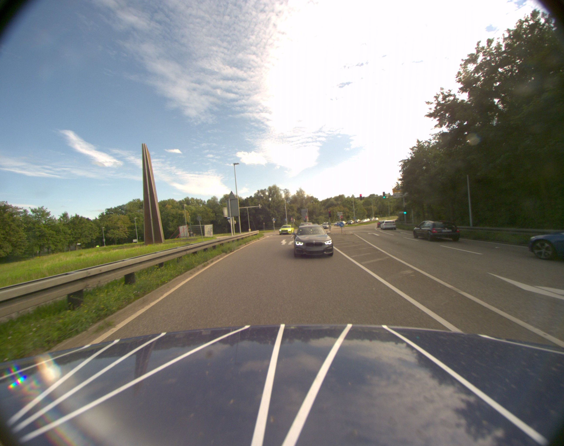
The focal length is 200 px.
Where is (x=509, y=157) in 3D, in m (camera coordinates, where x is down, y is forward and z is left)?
(-3.62, 10.64, -12.16)

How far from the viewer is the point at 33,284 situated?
255 inches

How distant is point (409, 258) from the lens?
837 cm

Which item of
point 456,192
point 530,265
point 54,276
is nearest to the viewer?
point 530,265

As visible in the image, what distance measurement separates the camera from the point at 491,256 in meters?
8.22

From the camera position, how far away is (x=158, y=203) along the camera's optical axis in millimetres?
26386

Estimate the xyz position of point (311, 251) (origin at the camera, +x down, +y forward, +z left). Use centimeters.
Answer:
(124, 933, -135)

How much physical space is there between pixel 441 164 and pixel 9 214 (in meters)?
78.9

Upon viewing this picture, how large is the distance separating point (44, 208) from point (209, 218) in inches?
1670

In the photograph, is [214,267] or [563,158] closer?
[214,267]

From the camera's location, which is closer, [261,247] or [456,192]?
[261,247]

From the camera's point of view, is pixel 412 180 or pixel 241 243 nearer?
pixel 241 243

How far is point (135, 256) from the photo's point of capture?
1228 centimetres

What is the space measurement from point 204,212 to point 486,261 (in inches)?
2988

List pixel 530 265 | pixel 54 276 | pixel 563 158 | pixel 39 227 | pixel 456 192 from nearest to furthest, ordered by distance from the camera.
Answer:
pixel 530 265
pixel 54 276
pixel 563 158
pixel 456 192
pixel 39 227

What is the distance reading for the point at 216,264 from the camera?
872cm

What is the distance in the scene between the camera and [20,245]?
148 ft

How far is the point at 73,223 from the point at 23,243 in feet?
75.7

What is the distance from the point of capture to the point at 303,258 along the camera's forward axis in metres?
9.39

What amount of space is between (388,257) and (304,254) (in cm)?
389

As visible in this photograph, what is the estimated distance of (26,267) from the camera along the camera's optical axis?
533 inches

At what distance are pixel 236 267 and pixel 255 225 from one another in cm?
6730

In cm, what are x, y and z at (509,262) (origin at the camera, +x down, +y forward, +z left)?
(132, 712, -815)
